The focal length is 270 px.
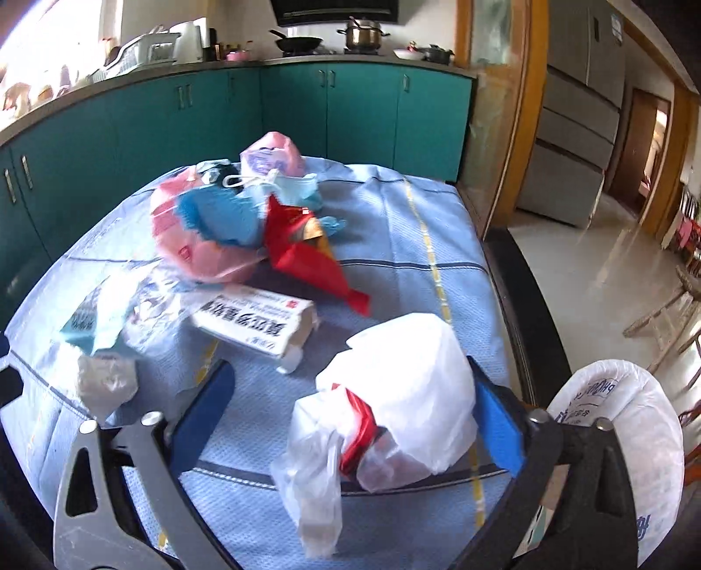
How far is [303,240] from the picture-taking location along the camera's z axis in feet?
0.483

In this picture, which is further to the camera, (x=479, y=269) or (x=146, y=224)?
(x=146, y=224)

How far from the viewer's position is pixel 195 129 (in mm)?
875

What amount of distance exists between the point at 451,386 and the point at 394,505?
6.8 cm

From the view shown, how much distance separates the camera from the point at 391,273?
21.2cm

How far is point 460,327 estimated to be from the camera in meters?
0.174

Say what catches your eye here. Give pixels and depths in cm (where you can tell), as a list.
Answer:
- red wrapper (306, 259): 14.4 cm
- pink wrapper (197, 250): 14.5 cm
- knotted white plastic bag (407, 394): 8.7 cm
- white carton (259, 324): 14.0 cm
- white printed sack (654, 454)

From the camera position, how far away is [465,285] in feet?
0.669

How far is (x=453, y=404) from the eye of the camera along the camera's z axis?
8.7 cm

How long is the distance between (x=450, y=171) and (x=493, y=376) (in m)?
1.678

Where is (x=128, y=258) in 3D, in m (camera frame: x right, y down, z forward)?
(-0.240, -0.028, 0.224)

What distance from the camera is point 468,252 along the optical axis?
238mm

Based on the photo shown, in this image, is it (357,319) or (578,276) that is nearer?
(357,319)

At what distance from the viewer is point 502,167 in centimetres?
89.6

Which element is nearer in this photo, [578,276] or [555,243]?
[578,276]

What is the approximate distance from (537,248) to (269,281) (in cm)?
143.4

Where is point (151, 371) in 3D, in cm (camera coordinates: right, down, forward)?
(-12.8, 5.7, 13.7)
